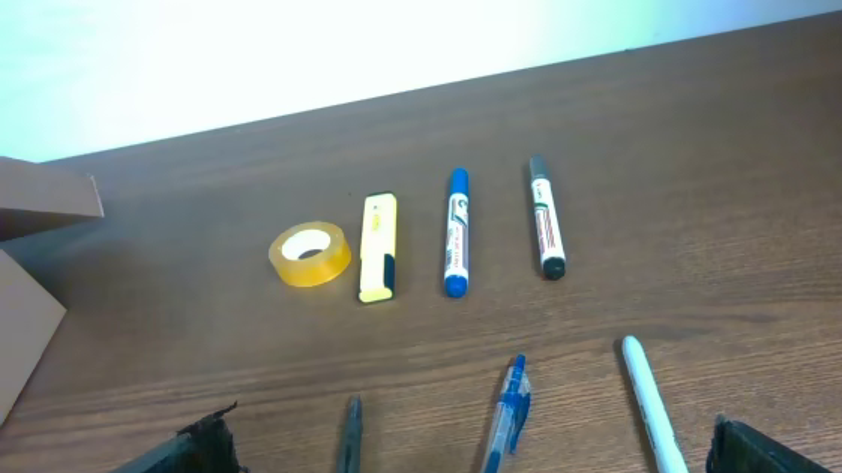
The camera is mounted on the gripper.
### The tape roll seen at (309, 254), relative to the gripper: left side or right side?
left

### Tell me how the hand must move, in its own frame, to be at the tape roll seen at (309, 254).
5.0 inches left, 2.9 inches down and 10.3 inches forward

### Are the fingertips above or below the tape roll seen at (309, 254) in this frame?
below

